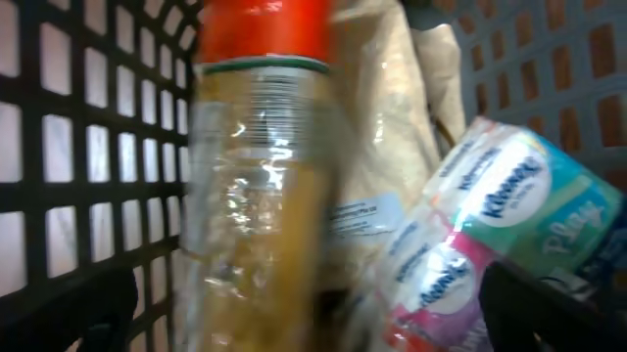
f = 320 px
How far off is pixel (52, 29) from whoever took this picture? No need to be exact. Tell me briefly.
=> The camera is separated from pixel (52, 29) by 0.12 meters.
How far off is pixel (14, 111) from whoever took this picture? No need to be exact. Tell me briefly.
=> The camera is separated from pixel (14, 111) by 0.11 meters.
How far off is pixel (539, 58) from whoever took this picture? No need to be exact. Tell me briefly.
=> The camera is separated from pixel (539, 58) by 0.19 meters.
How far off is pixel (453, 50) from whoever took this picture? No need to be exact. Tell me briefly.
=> The camera is separated from pixel (453, 50) by 0.25 meters.
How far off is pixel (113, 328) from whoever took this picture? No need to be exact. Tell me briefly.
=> The camera is separated from pixel (113, 328) by 0.08 meters.
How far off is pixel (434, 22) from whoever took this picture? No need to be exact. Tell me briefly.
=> The camera is separated from pixel (434, 22) by 0.25 meters.
